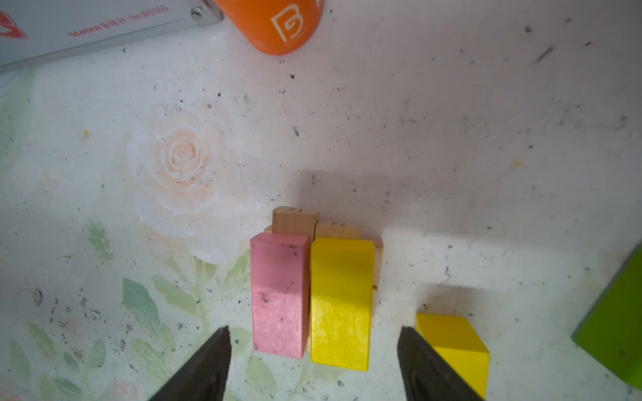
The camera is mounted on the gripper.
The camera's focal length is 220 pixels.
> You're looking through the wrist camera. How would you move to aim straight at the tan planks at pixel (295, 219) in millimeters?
9 millimeters left, 28 millimeters up
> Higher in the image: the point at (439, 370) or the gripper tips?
the gripper tips
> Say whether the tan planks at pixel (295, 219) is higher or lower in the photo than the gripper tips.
higher
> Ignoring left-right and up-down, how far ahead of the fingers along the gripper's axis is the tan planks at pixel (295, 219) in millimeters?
approx. 47 millimeters
